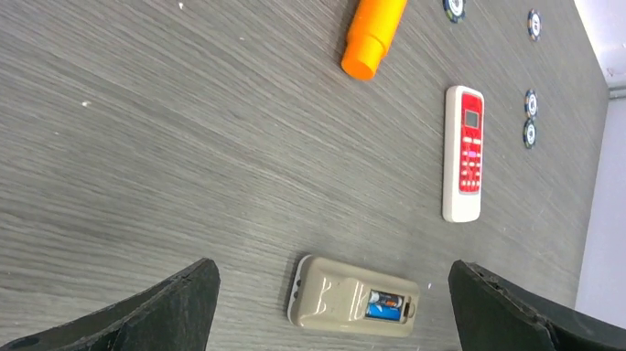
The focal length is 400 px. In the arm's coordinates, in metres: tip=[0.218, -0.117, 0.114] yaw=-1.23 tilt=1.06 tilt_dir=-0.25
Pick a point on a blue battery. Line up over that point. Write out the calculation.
Blue battery: pixel (378, 311)
Going straight down, the gripper lands at: (208, 243)
Offset right in the picture ~ 0.125 m
Offset up in the picture ~ -0.060 m
Picture right, in the arm's axes = (cos(yaw), sin(yaw)) = (cos(-1.23), sin(-1.23)) = (0.334, -0.942)
Picture up, in the arm's axes = (-sin(yaw), cos(yaw)) = (0.942, 0.334)
Move = offset right * picture right + offset up * picture up = 0.125 * (0.334, -0.942) + (-0.060) * (0.942, 0.334) = (-0.015, -0.138) m
Goal = tip + move = (0.218, -0.117) + (-0.015, -0.138) = (0.203, -0.255) m
Distance to move = sqrt((-0.015)**2 + (-0.138)**2) = 0.139 m
Already lined up (within 0.02 m)? 0.139 >= 0.02, so no
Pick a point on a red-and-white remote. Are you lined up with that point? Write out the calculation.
Red-and-white remote: pixel (465, 104)
Going straight down, the gripper lands at: (208, 243)
Offset right in the picture ~ 0.254 m
Offset up in the picture ~ 0.117 m
Picture right, in the arm's axes = (cos(yaw), sin(yaw)) = (cos(-1.23), sin(-1.23)) = (0.334, -0.942)
Picture up, in the arm's axes = (-sin(yaw), cos(yaw)) = (0.942, 0.334)
Move = offset right * picture right + offset up * picture up = 0.254 * (0.334, -0.942) + 0.117 * (0.942, 0.334) = (0.195, -0.200) m
Goal = tip + move = (0.218, -0.117) + (0.195, -0.200) = (0.413, -0.317) m
Distance to move = sqrt(0.195**2 + (-0.200)**2) = 0.279 m
Lined up (within 0.02 m)? 0.279 >= 0.02, so no
